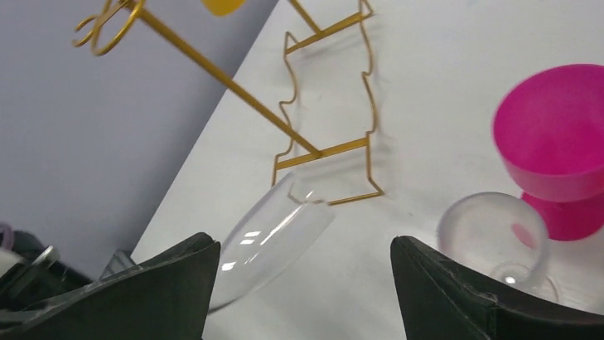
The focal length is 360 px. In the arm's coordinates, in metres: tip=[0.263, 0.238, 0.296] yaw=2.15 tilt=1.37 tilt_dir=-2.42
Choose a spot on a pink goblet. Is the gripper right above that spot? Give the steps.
Pink goblet: pixel (572, 112)
Going straight down, the gripper lands at: (460, 320)
Offset right in the picture ≈ 0.129 m
Offset up in the picture ≈ 0.126 m
Picture right, in the arm's axes = (cos(yaw), sin(yaw)) = (cos(2.15), sin(2.15)) = (-0.547, 0.837)
Picture up, in the arm's axes = (-sin(yaw), cos(yaw)) = (-0.837, -0.547)
Move = offset right × picture right + offset up × picture up = 0.129 × (-0.547, 0.837) + 0.126 × (-0.837, -0.547) = (-0.176, 0.039) m
Goal = tip + move = (0.263, 0.238) + (-0.176, 0.039) = (0.087, 0.277) m
Distance to move = √((-0.176)² + 0.039²) = 0.180 m
Lined up (within 0.02 m)? 0.180 ≥ 0.02, so no
